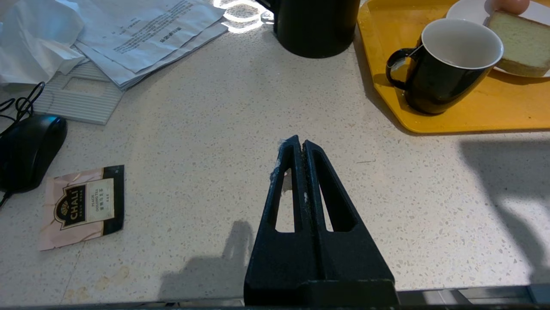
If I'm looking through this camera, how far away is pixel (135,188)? ~13.5 in
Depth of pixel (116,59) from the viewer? ~17.4 in
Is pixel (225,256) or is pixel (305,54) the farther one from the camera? pixel (305,54)
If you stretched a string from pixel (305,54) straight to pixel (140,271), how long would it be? ~15.0 in
